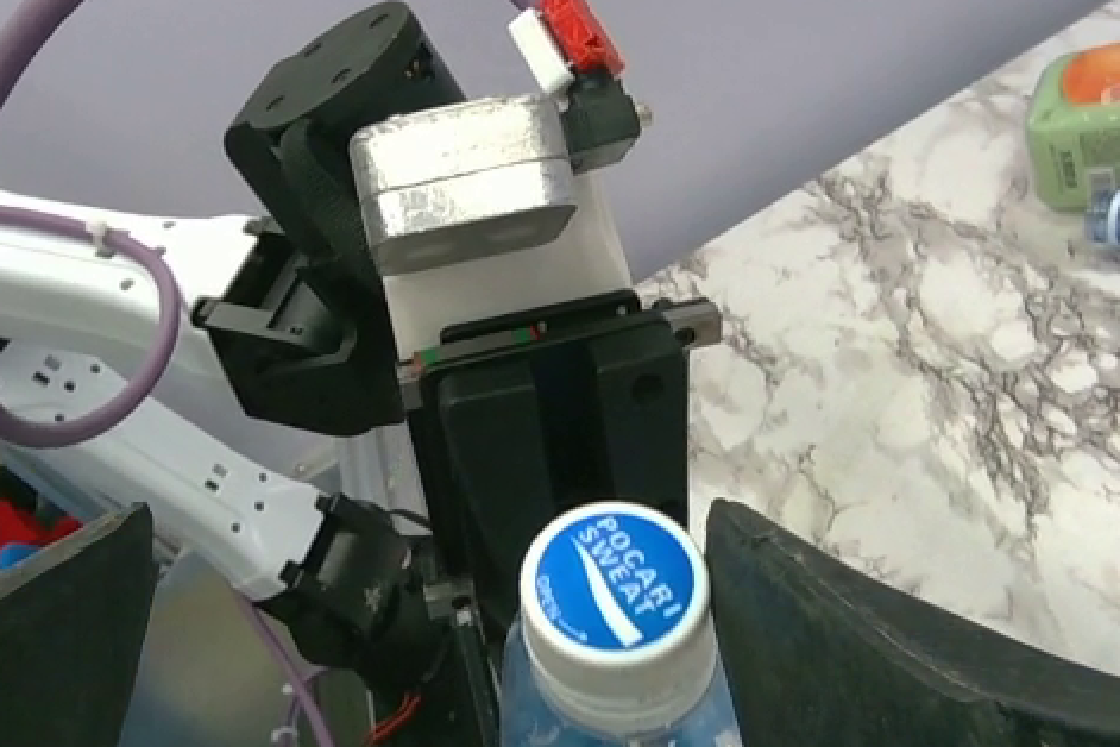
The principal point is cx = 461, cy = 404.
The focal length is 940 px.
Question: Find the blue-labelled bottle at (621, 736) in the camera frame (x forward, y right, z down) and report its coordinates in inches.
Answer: (6.2, 1.1, 2.2)

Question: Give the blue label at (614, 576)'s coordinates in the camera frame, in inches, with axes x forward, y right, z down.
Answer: (5.8, 1.0, 1.1)

